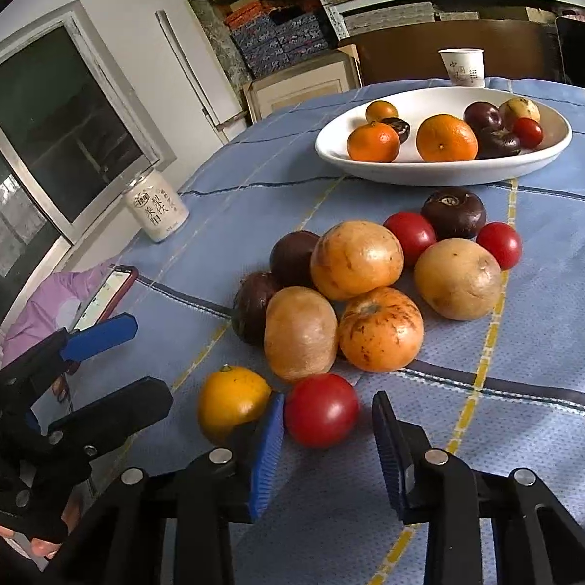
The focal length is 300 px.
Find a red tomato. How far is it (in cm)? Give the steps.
Position in the image: (321, 408)
Edge pixels: (321, 374), (321, 448)
Size in the image = 448 - 374 = 74 px
Real size: about 2.9 cm
Depth = focal length * real size / size in the image = 300 * 2.9 / 74 = 11.8 cm
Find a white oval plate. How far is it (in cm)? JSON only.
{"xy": [413, 104], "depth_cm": 29.9}
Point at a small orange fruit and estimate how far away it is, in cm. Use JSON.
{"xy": [443, 138], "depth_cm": 17.4}
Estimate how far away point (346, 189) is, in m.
0.250
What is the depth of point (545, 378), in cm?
10.8
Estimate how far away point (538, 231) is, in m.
0.154
